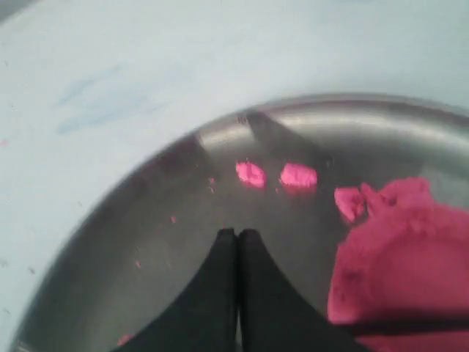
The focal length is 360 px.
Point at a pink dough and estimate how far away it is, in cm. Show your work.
Position in the image: (251, 175)
Opposite edges: (236, 169), (266, 179)
Size in pixels = sqrt((266 - 236)**2 + (179 - 169)**2) = 32 px
Real size ~ 1.5 cm
Depth = focal length * real size / size in pixels = 360 * 1.5 / 32 = 16.9 cm
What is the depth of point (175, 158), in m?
0.169
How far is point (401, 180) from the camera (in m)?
0.157
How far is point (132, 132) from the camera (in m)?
0.216
